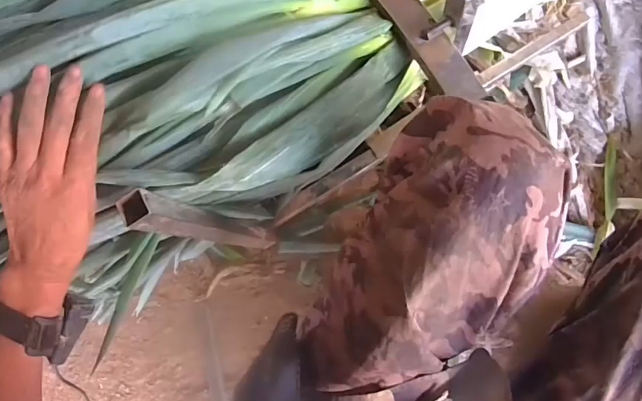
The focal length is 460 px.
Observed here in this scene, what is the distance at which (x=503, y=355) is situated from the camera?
750 millimetres

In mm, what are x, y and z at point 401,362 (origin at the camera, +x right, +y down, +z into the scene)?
(73, 136, 370)

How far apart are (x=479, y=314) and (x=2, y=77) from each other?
443 millimetres

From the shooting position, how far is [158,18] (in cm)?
33.0

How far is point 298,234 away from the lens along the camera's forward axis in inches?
31.40

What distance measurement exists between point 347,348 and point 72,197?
0.27 m

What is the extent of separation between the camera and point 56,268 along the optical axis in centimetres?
32.2

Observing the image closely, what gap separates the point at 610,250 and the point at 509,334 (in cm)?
35.8

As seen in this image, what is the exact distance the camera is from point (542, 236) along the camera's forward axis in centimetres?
32.9

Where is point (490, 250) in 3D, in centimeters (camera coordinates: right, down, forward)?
(12.8, 3.6, 32.5)

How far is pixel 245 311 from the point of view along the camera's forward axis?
796 mm

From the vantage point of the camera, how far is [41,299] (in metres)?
0.31

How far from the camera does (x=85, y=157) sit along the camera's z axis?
31.4 cm

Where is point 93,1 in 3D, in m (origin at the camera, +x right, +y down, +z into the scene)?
(-0.202, -0.187, 0.357)

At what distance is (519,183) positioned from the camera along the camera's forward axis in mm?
304
